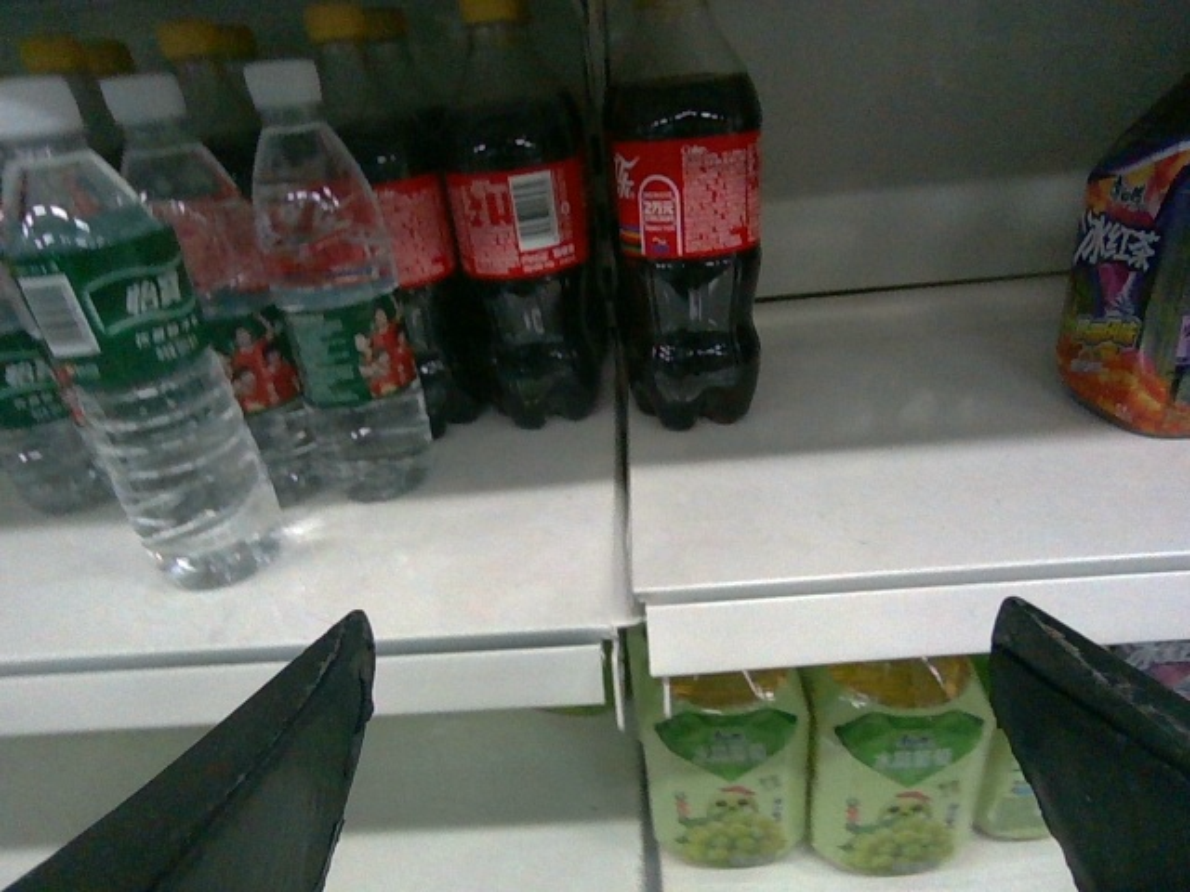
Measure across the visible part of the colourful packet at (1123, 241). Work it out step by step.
Physical size ~ 15.0 cm
Opposite edges: (1123, 132), (1123, 426)
Size in pixels = 426 - 132 = 294 px
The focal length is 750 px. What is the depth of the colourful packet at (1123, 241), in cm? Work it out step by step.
Depth = focal length * physical size / size in pixels = 750 * 15.0 / 294 = 38.3 cm
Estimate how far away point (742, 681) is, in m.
0.396
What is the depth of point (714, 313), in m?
0.414
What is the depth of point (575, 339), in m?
0.464
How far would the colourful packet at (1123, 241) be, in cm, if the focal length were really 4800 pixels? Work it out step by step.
Depth = focal length * physical size / size in pixels = 4800 * 15.0 / 294 = 244.9 cm
